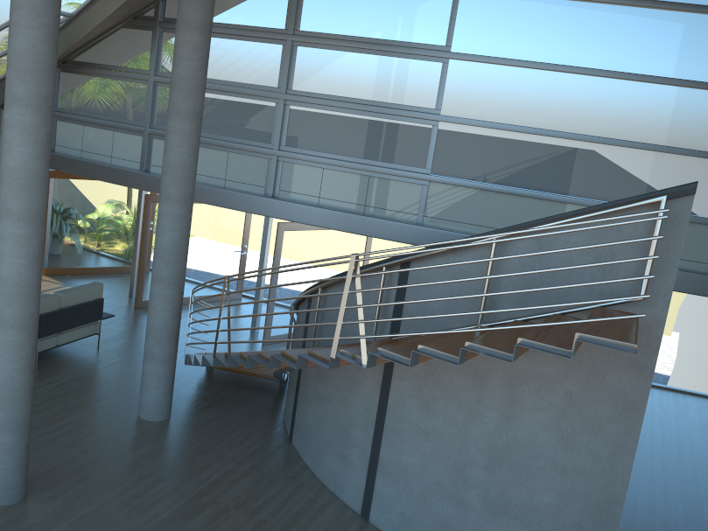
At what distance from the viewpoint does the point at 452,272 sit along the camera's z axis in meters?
6.64

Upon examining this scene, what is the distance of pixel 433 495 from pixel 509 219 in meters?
5.43

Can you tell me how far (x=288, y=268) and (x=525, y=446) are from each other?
21.2ft

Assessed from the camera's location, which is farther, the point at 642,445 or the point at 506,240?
the point at 642,445

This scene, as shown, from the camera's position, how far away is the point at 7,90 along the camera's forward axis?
19.9 ft

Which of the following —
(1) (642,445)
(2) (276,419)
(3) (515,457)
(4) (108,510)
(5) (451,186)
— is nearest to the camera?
(3) (515,457)

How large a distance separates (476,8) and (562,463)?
23.1 feet

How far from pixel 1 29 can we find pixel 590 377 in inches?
398

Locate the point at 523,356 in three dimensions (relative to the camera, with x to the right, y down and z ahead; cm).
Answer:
(136, 73, 632)

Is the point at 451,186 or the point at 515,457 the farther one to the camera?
the point at 451,186

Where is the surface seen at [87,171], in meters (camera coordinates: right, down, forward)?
(-4.71, -1.67, 13.52)

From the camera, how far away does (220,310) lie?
7129 millimetres

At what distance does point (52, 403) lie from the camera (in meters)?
8.90

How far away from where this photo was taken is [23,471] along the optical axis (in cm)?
679

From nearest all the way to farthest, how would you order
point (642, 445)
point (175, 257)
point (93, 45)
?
point (175, 257) → point (642, 445) → point (93, 45)

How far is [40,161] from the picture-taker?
20.4 ft

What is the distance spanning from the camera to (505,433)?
646 centimetres

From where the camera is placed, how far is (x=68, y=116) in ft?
45.8

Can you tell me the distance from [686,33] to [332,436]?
7.19 m

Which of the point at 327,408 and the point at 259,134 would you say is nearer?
the point at 327,408

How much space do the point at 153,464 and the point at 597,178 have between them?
7.09m

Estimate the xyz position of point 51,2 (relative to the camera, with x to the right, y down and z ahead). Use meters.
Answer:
(-2.38, -2.07, 5.96)

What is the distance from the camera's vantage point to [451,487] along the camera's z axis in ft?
22.3
